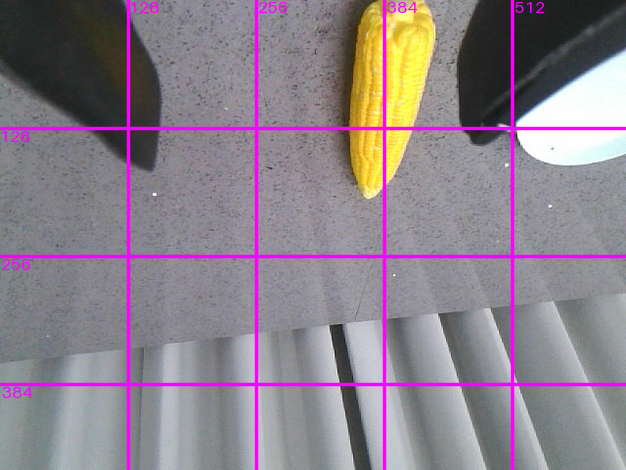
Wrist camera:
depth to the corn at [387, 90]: 31.4 cm.
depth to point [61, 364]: 69.5 cm.
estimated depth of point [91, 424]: 65.4 cm.
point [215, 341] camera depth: 75.4 cm.
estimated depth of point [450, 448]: 68.6 cm.
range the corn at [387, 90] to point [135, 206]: 26.1 cm.
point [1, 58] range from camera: 7.3 cm.
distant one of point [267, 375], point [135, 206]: Point [267, 375].
